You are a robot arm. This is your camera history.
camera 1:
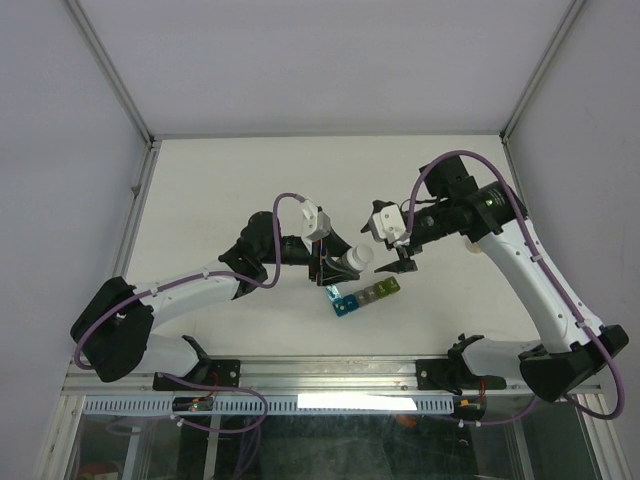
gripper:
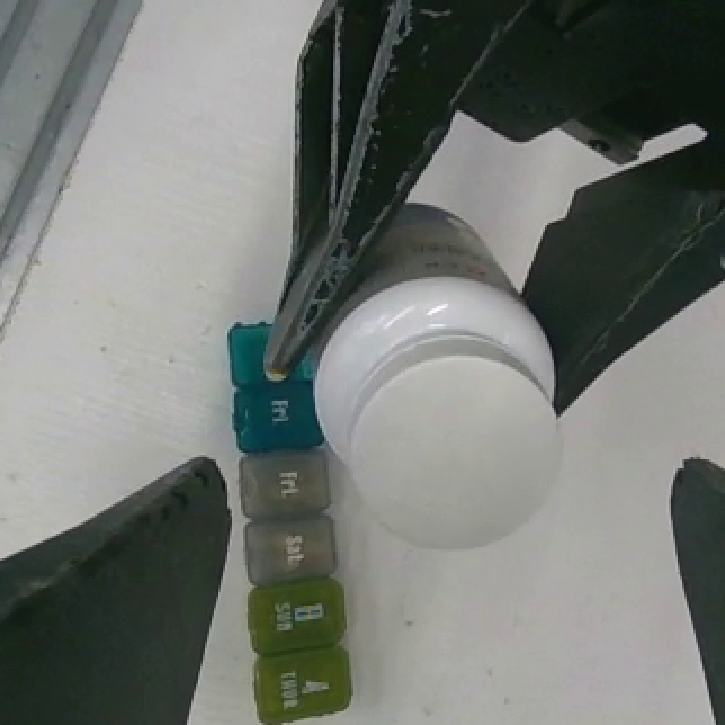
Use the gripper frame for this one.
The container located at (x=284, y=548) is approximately 1.0 inches in width.
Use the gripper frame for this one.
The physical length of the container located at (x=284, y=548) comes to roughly 1.6 inches.
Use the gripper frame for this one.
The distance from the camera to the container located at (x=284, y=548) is 15.0 inches.
